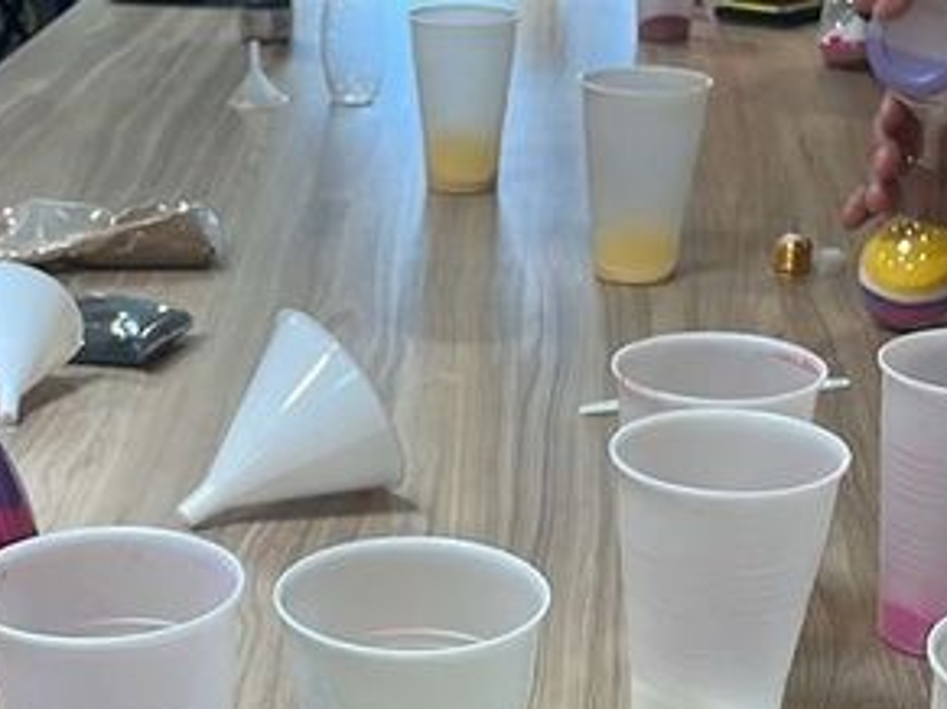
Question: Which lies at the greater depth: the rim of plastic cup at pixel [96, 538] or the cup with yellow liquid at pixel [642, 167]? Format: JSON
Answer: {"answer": "cup with yellow liquid"}

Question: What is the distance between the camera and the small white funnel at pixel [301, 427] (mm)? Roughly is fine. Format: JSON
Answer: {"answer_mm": 1081}

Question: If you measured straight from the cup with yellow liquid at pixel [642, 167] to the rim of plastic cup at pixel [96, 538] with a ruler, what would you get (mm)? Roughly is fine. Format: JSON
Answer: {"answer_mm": 555}

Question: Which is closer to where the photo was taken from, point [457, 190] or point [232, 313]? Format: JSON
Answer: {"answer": "point [232, 313]"}

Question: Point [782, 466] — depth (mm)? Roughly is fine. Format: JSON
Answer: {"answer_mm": 907}

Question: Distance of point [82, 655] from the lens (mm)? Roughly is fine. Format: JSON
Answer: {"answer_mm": 783}

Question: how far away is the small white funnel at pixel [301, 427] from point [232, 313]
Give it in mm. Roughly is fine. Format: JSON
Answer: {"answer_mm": 238}

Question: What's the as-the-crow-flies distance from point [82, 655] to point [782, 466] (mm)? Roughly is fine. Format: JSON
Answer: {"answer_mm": 247}

